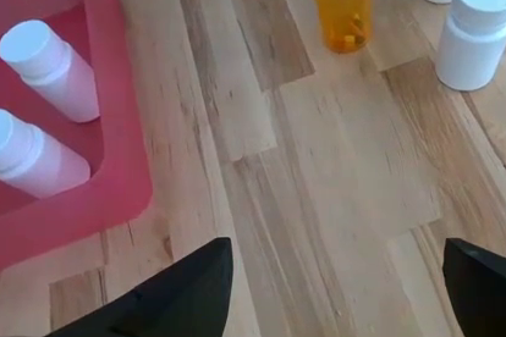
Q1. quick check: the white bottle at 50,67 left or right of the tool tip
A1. Left

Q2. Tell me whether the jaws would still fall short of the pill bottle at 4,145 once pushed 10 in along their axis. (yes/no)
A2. No

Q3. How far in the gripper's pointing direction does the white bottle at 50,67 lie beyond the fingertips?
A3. ~17.9 cm

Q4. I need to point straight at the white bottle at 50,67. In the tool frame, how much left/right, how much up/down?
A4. Left: 18.3 cm; up: 3.7 cm

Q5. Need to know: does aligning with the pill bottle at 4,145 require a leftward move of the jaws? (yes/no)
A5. Yes

